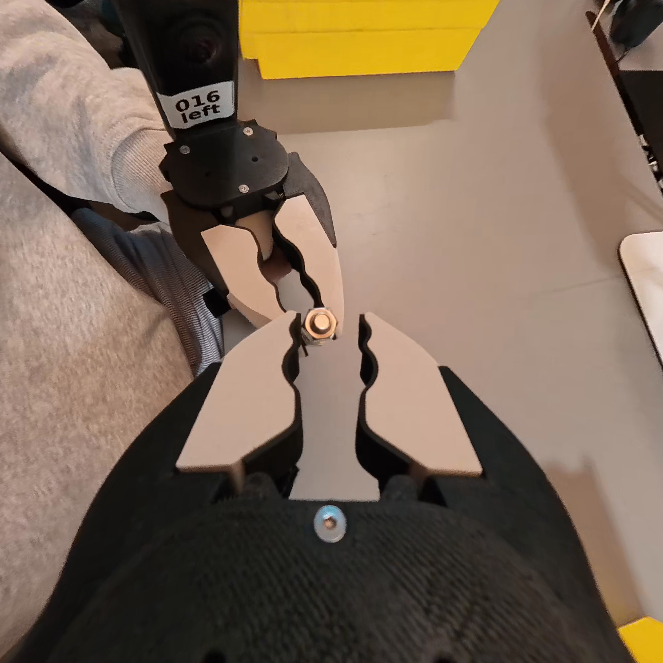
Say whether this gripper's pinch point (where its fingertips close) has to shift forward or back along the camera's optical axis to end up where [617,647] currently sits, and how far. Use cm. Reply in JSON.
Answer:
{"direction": "back", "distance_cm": 10.4}

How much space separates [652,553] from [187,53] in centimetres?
53.1

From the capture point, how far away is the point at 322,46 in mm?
318

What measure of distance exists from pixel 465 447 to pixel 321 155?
1.178 ft

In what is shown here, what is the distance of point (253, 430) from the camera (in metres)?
0.072

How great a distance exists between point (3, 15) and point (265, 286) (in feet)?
0.908

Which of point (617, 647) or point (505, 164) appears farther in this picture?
point (505, 164)

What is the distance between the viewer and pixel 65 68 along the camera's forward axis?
21.0 cm

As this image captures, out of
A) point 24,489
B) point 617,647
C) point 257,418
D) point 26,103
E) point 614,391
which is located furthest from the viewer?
point 614,391

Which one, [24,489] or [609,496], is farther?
[609,496]

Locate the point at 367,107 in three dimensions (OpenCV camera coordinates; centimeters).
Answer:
(4.6, -28.6, 35.5)

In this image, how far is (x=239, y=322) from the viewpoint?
0.922 feet

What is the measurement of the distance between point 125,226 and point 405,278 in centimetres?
40.2

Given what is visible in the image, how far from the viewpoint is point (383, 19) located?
0.992 ft

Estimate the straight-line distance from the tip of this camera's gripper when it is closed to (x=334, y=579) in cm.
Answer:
11.2

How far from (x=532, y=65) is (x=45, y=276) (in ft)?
2.138

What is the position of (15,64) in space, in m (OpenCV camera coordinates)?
(-0.228, -0.193, 0.201)

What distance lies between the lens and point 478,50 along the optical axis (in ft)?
1.309

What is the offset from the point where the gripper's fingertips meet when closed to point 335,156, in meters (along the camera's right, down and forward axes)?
(0.005, -0.203, 0.189)

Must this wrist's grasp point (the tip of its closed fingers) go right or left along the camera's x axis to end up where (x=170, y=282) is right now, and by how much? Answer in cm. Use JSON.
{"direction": "left", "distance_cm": 19.9}

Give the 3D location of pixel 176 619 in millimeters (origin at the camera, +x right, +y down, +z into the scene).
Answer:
(-22, 41, 40)

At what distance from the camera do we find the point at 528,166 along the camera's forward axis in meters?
0.364

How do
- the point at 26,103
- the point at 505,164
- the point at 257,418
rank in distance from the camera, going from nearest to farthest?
the point at 257,418 < the point at 26,103 < the point at 505,164

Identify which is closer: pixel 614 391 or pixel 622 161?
pixel 614 391

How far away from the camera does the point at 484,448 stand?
69 mm

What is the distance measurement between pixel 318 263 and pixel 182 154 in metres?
0.104

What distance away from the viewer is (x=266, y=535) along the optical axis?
49mm
